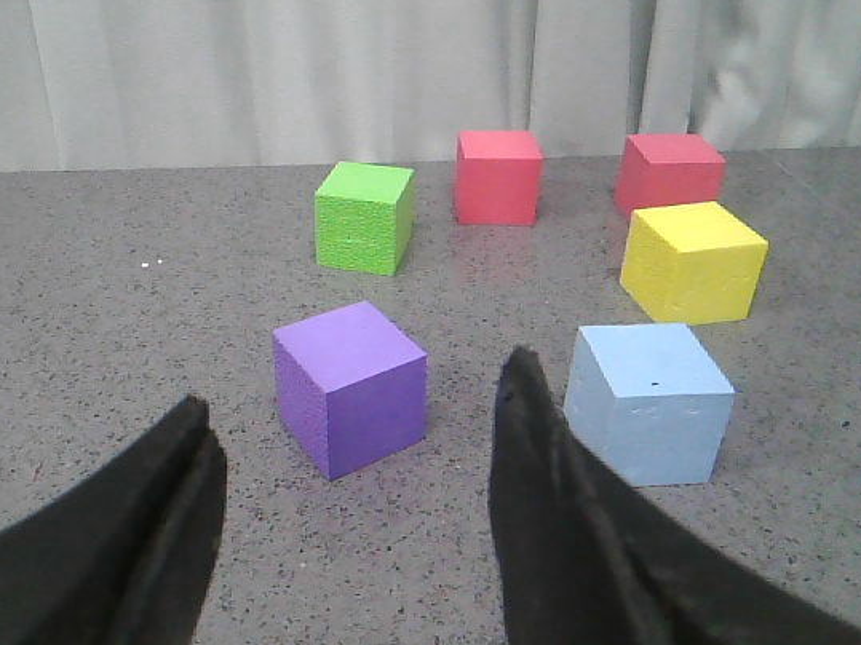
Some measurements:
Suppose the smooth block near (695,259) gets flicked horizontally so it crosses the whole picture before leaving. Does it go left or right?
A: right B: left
B: left

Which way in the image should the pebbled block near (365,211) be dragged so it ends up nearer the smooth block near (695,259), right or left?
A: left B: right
B: right

